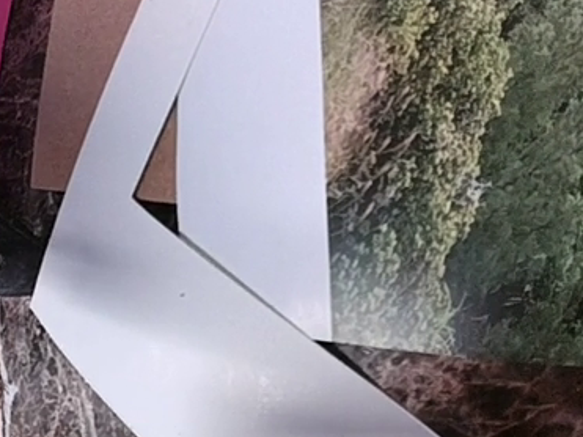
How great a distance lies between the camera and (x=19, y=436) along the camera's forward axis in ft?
0.52

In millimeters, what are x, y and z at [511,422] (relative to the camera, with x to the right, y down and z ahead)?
(37, 33, 80)

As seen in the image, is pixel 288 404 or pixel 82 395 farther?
pixel 82 395

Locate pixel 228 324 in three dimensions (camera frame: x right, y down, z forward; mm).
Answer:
(-13, 22, 109)

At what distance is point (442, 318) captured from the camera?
8.4 cm

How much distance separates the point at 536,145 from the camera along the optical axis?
0.252 ft

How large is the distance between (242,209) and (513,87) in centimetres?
5.6

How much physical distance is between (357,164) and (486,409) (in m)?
0.05

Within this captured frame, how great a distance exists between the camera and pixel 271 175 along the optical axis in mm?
103

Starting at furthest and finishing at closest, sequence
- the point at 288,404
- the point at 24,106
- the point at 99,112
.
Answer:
the point at 24,106, the point at 99,112, the point at 288,404

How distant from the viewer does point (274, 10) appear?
0.339ft

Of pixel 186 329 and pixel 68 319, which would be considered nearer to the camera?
pixel 186 329

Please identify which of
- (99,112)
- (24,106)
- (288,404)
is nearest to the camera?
(288,404)

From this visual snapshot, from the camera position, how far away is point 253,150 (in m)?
0.10

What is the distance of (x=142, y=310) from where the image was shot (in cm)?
12.2

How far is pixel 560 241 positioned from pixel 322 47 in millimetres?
54

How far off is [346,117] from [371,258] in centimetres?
2.5

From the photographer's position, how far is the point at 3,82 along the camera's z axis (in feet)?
0.55

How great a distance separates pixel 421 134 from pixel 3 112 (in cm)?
14.6

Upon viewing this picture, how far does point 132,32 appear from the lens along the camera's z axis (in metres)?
0.13

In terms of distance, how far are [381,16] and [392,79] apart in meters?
0.01

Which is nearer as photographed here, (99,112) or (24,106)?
(99,112)

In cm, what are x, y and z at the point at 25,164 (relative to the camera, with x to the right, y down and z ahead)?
(-8.4, -1.8, 15.7)
